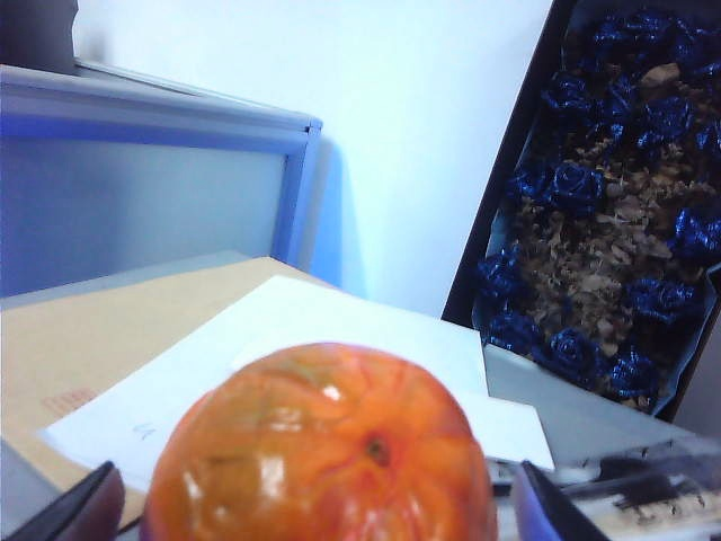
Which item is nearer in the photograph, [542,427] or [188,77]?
[542,427]

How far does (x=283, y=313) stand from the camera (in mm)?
313

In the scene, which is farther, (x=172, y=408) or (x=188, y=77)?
(x=188, y=77)

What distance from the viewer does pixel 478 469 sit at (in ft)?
0.368

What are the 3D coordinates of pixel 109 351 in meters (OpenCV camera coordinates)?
(-0.116, 0.037, 0.233)

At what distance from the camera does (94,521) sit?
0.261ft

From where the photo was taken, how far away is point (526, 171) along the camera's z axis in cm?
49.6

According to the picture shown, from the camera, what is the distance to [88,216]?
46.1 cm

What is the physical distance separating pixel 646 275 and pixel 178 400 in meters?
0.396

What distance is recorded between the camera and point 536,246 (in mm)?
485

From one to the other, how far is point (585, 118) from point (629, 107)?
38 mm

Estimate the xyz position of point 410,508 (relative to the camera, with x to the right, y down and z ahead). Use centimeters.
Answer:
(0.8, 4.5, 9.7)

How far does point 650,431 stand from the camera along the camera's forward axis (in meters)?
0.277

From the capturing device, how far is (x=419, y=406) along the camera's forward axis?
0.115 m

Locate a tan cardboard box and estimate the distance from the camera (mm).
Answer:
[123, 326], 256 mm

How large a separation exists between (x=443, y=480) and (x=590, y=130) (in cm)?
45.7

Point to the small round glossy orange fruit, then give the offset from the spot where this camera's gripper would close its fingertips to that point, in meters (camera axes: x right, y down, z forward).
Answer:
(321, 446), offset (0.000, -0.002, 0.005)

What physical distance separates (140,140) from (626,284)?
452 millimetres

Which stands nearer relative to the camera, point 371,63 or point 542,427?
point 542,427
